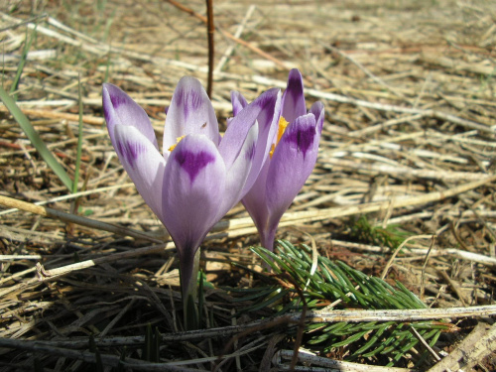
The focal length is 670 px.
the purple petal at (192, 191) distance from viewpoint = 19.0 centimeters.
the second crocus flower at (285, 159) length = 5.8 centimeters.
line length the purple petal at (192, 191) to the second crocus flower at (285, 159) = 3.7 centimeters.
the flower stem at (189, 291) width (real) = 0.5 centimeters.
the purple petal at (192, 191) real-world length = 3.6 centimeters.
